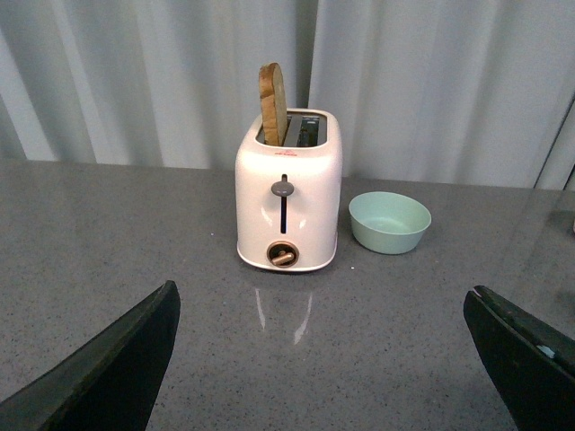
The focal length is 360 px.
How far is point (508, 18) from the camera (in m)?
0.564
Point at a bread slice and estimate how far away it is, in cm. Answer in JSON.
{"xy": [272, 93], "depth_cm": 42.6}
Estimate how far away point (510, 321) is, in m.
0.082
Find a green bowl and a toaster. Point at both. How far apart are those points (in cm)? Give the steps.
Green bowl: pixel (390, 222), depth ≈ 58.4 cm
Toaster: pixel (288, 184), depth ≈ 37.9 cm
Offset across the image ≈ 17.1 cm
Depth offset = 58.4 − 37.9 = 20.5 cm
Distance = √(offset across the image² + depth offset²) = √(17.1² + 20.5²) = 26.7 cm
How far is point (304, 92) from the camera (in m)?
0.652
